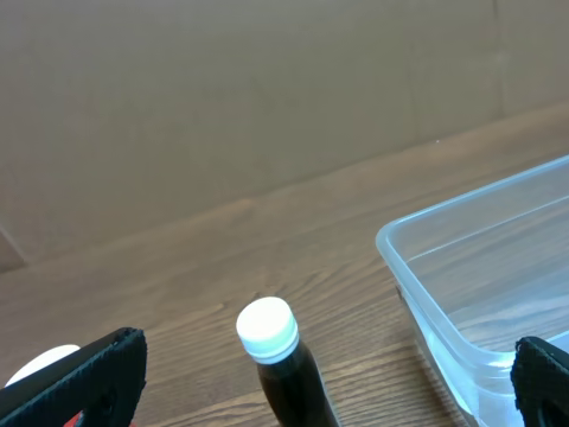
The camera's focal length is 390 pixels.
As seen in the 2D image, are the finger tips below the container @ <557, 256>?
yes
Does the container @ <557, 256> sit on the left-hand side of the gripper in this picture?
no
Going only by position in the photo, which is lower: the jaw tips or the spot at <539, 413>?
the spot at <539, 413>
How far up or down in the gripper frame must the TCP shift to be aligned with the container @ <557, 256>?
down by 0.108m
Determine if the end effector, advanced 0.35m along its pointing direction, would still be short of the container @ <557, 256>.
no
